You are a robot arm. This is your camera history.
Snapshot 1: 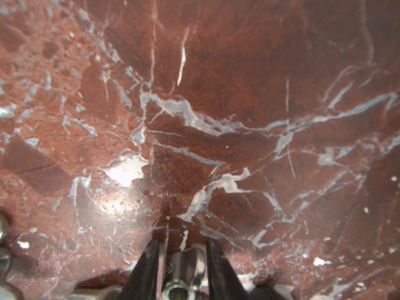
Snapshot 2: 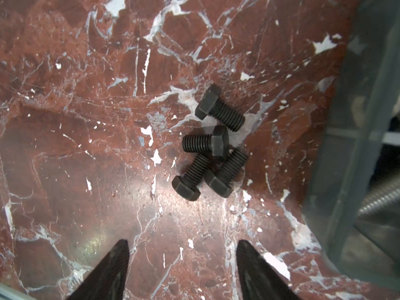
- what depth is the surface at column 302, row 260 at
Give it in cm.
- 14.7 centimeters
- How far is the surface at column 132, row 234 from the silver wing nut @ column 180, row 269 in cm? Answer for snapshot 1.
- 3.1 centimeters
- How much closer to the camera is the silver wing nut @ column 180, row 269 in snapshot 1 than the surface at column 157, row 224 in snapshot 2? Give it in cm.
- 7.6 centimeters
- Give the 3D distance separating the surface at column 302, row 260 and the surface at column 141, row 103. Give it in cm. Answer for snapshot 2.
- 18.1 centimeters
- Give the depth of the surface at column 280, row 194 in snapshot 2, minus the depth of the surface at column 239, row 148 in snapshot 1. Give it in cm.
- 5.8 centimeters
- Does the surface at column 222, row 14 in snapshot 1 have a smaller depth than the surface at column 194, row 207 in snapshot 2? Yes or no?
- yes
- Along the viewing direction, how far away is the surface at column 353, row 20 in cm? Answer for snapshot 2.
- 11.6 centimeters
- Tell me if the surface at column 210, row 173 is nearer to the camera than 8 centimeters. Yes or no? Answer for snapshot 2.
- no
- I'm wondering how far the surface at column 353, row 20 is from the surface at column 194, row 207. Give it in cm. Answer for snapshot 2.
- 16.2 centimeters
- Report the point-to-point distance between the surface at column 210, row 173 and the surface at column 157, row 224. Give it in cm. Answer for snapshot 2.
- 7.9 centimeters
